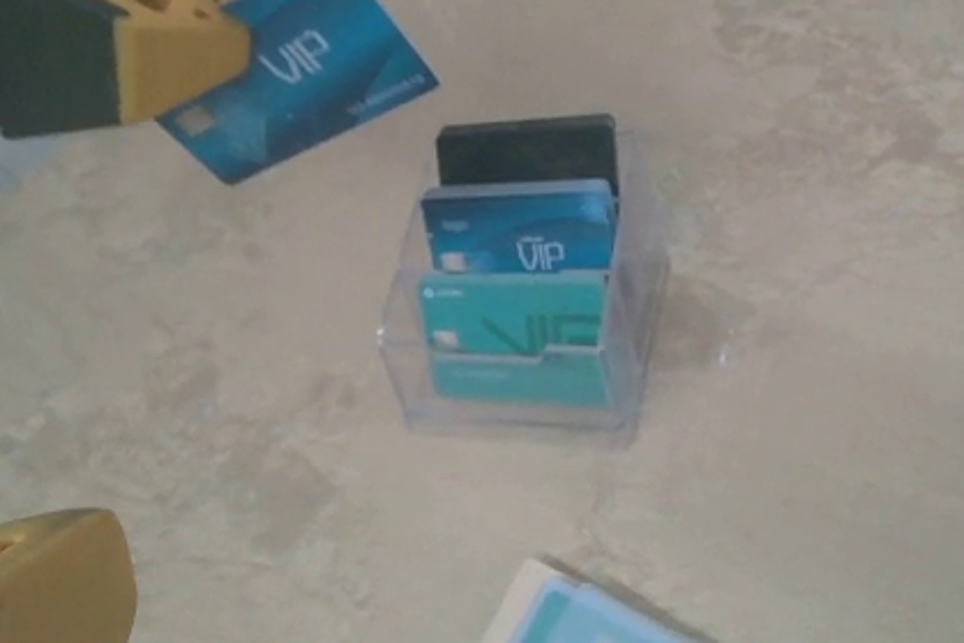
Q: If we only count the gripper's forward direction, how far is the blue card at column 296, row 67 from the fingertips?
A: 19.3 centimeters forward.
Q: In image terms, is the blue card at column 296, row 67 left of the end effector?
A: Yes
